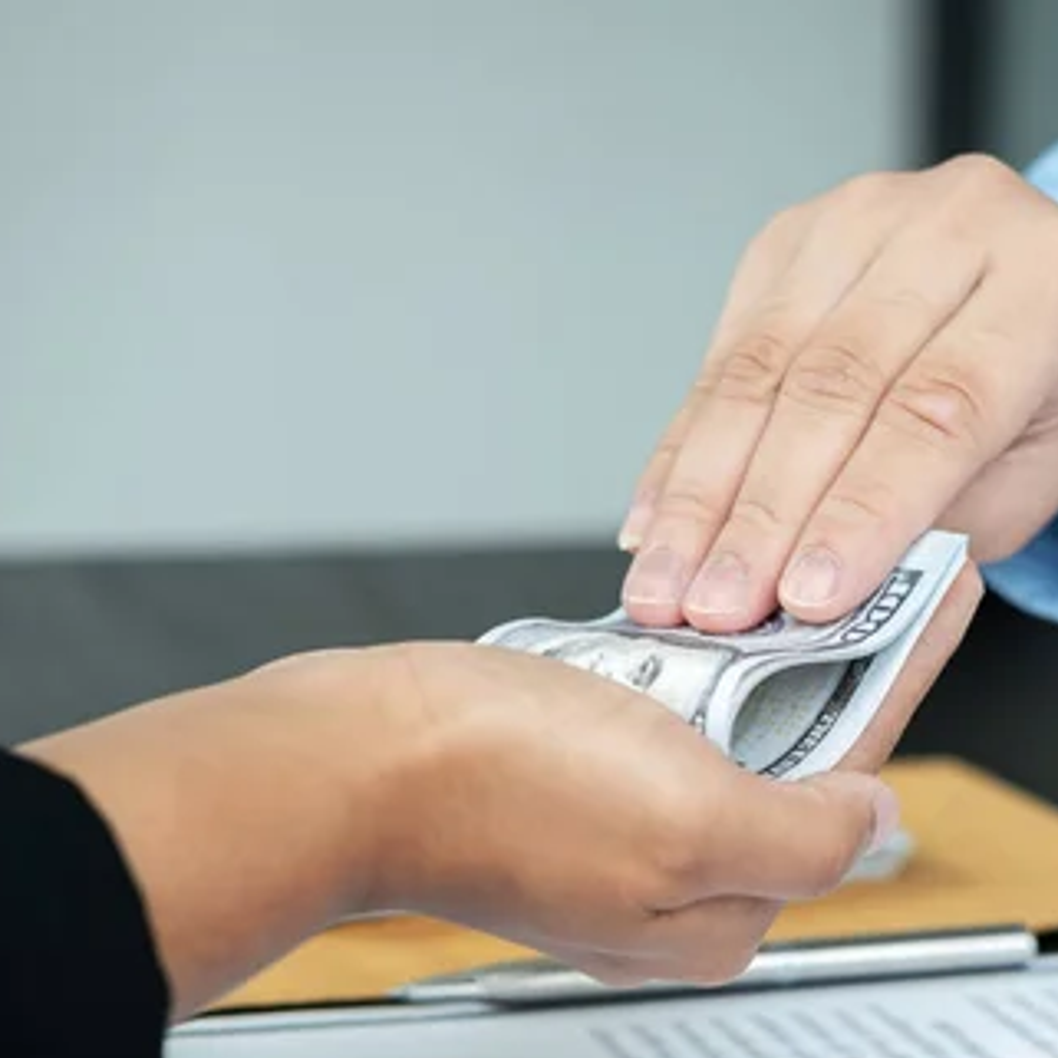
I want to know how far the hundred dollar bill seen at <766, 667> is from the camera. Approx. 72.4 cm
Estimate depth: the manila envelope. Approx. 85.9 cm
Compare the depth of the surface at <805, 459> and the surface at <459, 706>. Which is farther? The surface at <805, 459>
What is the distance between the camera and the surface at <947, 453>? Approx. 81.0 cm
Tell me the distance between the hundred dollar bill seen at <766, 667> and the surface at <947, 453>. Approx. 10.1 cm
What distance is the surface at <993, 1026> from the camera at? Approx. 76.4 cm
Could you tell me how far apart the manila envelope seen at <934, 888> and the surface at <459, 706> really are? Approx. 22.4 cm
